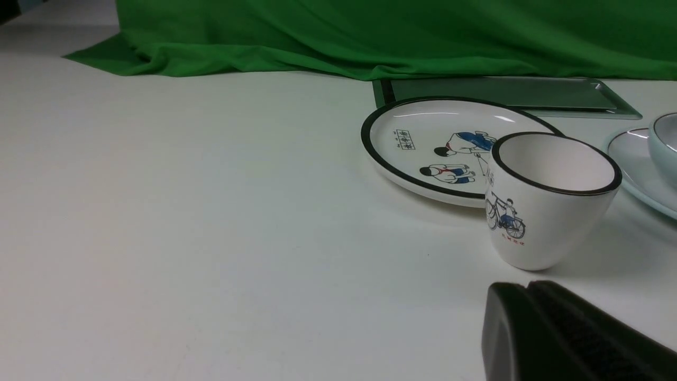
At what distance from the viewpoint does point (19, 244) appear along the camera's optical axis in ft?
1.09

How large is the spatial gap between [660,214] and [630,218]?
3.0 cm

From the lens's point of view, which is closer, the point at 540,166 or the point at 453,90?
the point at 540,166

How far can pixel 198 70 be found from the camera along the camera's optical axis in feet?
1.93

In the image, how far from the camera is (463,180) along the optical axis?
0.41 m

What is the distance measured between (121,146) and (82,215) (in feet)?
0.35

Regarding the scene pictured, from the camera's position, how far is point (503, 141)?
1.048 feet

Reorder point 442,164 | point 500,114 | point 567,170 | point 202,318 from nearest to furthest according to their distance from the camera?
point 202,318
point 567,170
point 442,164
point 500,114

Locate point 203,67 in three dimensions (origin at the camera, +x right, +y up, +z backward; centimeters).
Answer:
(-16.7, 15.8, -58.9)

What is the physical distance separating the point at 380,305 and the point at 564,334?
0.684 ft

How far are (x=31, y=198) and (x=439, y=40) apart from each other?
18.75 inches

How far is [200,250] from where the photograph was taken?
1.092ft

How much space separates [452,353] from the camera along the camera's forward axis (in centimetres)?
26.9

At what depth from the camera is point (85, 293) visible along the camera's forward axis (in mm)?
298

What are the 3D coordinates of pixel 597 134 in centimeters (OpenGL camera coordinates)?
(27.0, 6.5, -50.3)

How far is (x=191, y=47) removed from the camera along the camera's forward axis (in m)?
0.58

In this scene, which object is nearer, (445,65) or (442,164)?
(442,164)

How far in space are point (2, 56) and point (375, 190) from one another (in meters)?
0.55

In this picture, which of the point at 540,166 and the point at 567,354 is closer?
the point at 567,354

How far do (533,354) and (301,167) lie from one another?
1.150 feet

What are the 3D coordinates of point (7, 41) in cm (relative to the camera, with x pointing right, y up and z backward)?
(-47.1, 22.0, -67.5)

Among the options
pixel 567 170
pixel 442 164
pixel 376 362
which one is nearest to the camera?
pixel 376 362

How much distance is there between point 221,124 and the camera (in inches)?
19.30
